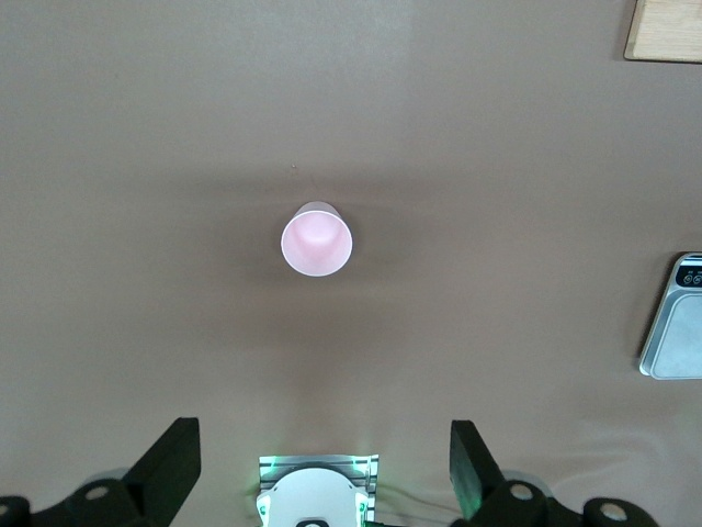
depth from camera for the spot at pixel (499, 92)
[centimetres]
Estimated at 49.1 cm.
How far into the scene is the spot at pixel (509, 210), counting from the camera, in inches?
Close to 21.7 in.
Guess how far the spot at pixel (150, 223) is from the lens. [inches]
Its depth is about 20.6 in.
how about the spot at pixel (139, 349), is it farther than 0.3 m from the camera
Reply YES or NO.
YES
